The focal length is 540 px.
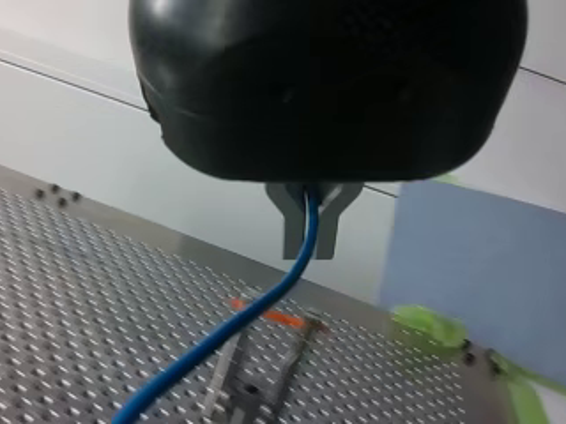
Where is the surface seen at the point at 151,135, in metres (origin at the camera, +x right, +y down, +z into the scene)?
(-0.274, -0.160, 1.116)

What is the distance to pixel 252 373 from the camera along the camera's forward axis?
44.0 centimetres

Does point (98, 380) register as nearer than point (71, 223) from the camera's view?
Yes

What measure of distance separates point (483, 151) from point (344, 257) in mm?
387

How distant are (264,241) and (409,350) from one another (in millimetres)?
592

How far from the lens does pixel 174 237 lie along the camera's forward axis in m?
0.638

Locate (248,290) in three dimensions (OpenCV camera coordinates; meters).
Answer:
(-0.037, 0.084, 0.571)

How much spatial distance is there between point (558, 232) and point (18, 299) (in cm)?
88.3

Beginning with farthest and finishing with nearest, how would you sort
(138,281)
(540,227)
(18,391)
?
(540,227)
(138,281)
(18,391)

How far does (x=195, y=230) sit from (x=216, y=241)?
52 millimetres

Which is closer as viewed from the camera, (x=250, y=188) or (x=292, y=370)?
(x=292, y=370)

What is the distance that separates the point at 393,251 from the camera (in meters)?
0.836

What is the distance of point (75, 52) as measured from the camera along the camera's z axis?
1.345 meters

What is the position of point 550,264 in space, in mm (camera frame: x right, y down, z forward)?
(431, 85, 882)

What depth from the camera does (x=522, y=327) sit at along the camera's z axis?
28.89 inches

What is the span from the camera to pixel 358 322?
57.9 centimetres

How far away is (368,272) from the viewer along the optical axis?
1.079 meters

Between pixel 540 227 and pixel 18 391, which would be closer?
pixel 18 391

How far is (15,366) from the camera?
0.365 meters

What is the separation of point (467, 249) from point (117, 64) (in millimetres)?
942

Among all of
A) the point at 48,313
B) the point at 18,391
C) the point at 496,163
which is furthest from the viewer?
the point at 496,163

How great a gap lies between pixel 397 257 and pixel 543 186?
52.8 centimetres

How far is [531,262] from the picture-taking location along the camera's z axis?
87.6 centimetres
